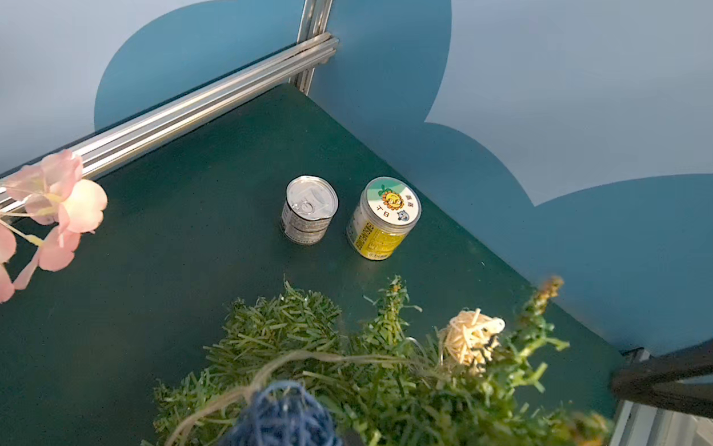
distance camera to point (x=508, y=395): 146 mm.
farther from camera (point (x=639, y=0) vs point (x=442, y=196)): Point (x=442, y=196).
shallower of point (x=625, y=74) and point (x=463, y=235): Point (x=625, y=74).
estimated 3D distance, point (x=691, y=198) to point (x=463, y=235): 264 mm.
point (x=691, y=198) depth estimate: 531 mm.
